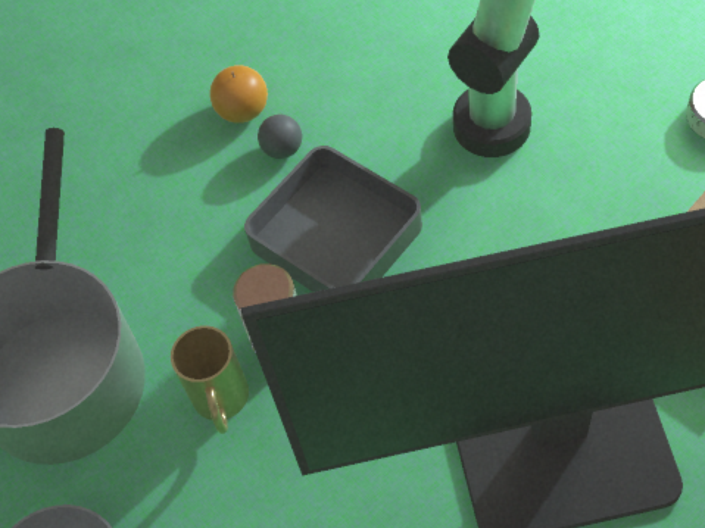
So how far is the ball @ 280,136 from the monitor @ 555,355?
About 54.7 cm apart.
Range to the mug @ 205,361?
Roughly 127.5 cm.
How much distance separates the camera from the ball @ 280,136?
Estimated at 140.2 cm.
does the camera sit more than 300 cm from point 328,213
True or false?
False.
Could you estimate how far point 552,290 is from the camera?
88.5 cm or so.
